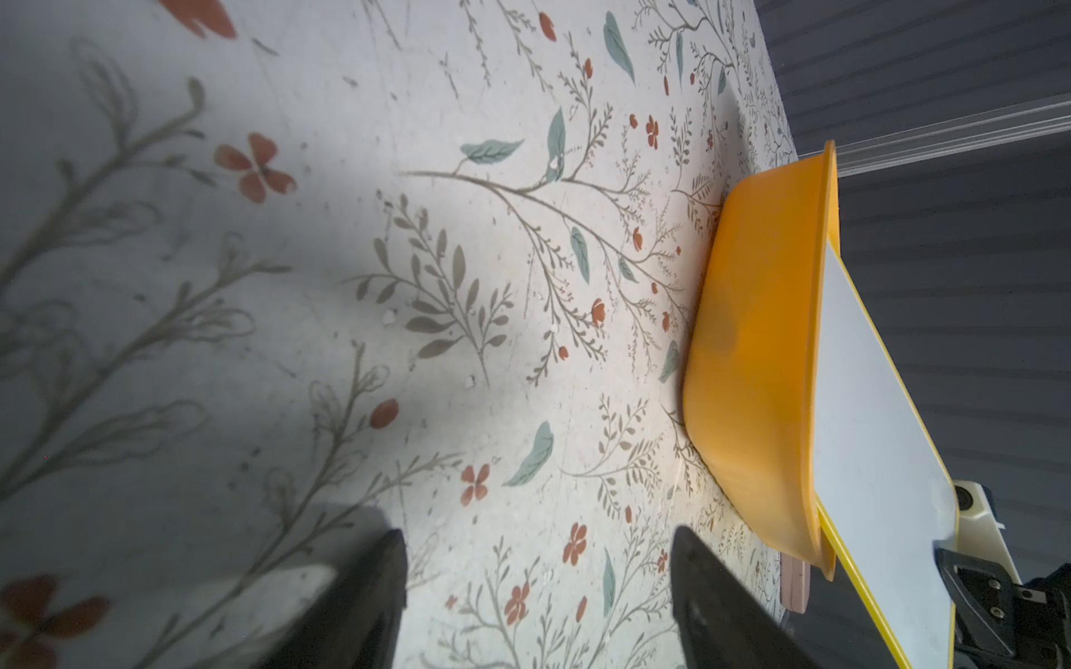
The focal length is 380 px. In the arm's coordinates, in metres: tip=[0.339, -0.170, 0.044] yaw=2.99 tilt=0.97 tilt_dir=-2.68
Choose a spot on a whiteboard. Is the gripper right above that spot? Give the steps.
Whiteboard: at (883, 486)
Going straight down, the gripper lands at: (464, 514)
Offset right in the picture ≈ 0.314 m
Offset up in the picture ≈ -0.055 m, after correcting for the viewing angle (in raw pixels, the point is above the landing spot)
Picture right, in the arm's axes = (cos(yaw), sin(yaw)) = (cos(2.99), sin(2.99)) = (-0.989, 0.151)
Picture up, in the arm's axes = (-sin(yaw), cos(yaw)) = (-0.151, -0.989)
Move = offset right * picture right + offset up * picture up = 0.314 * (-0.989, 0.151) + (-0.055) * (-0.151, -0.989) = (-0.302, 0.102) m
Target = tip + move = (0.339, -0.170) + (-0.302, 0.102) = (0.037, -0.068) m
Length of the move = sqrt((-0.302)^2 + 0.102^2) = 0.319 m
Lined up (within 0.02 m)? 0.319 >= 0.02, so no
